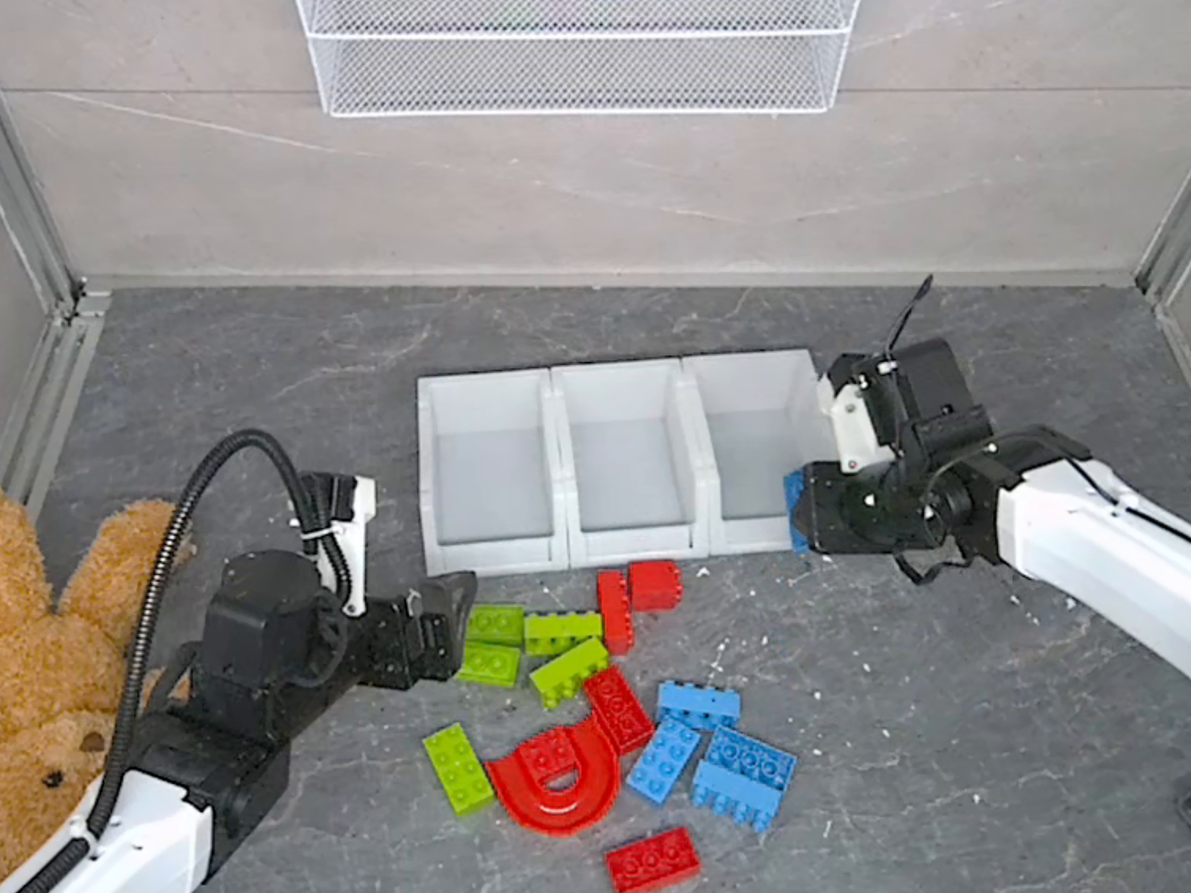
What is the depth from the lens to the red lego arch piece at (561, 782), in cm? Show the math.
Edge pixels: (520, 741), (602, 823)
True size ≈ 8.6 cm
Size in the image = √((602 - 520)² + (823 - 741)²) = 116 px
Focal length ≈ 1150 px
Distance = focal length · true size / size in the image = 1150 · 8.6 / 116 = 85.3 cm
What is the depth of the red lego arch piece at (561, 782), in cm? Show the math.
Edge pixels: (518, 825), (604, 739)
True size ≈ 9.0 cm
Size in the image = √((604 - 518)² + (825 - 739)²) = 122 px
Distance = focal length · true size / size in the image = 1150 · 9.0 / 122 = 84.8 cm
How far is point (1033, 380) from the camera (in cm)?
115.5
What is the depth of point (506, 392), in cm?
105.0
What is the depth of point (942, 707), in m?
0.934
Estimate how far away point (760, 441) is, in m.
1.113
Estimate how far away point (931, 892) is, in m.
0.841
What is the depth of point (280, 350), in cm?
118.4
